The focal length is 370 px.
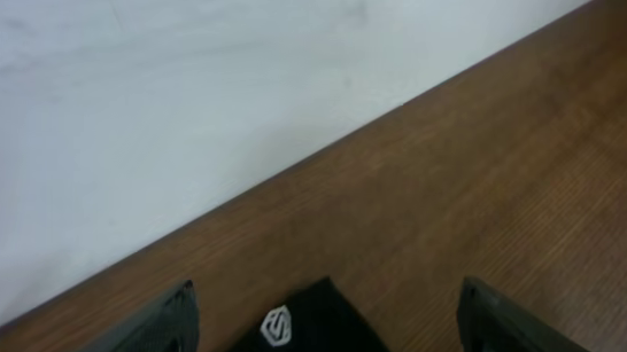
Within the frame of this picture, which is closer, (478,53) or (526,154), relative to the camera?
(526,154)

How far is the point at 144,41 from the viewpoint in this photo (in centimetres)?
14.3

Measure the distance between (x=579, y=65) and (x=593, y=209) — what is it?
0.565 feet

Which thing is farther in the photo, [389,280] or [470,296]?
[389,280]

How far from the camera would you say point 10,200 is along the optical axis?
0.153 metres

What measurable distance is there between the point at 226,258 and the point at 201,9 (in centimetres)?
13.0

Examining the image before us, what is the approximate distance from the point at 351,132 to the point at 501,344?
0.708 ft

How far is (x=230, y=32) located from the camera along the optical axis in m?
0.163

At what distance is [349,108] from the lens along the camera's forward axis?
10.13 inches

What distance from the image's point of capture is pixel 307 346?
186 millimetres

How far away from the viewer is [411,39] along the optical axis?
250 millimetres

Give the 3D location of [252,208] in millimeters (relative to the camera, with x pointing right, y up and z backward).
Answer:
(-38, -20, -234)

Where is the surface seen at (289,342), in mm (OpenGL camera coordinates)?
(-11, -83, -187)

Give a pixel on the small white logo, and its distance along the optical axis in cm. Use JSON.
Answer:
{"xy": [277, 326], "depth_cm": 19.2}

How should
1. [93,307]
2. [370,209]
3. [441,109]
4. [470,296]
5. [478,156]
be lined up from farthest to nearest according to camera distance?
[441,109] → [478,156] → [370,209] → [93,307] → [470,296]

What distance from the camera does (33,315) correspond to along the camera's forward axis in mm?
193

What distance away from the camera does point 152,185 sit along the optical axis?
0.195m

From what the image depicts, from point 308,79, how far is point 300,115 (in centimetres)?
2.5
